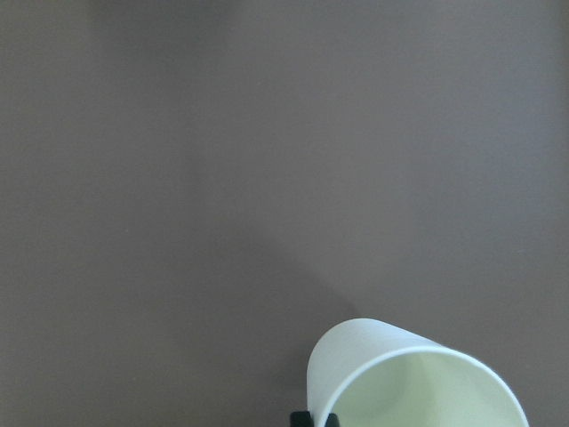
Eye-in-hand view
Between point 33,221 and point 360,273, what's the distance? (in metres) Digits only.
0.196
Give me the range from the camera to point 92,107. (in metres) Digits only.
0.244
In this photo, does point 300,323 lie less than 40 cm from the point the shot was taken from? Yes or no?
Yes
